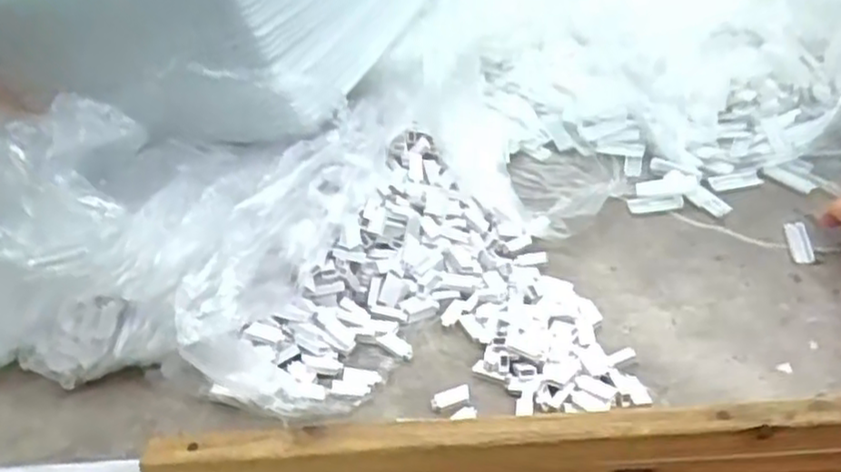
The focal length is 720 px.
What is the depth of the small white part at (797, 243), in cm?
52.8
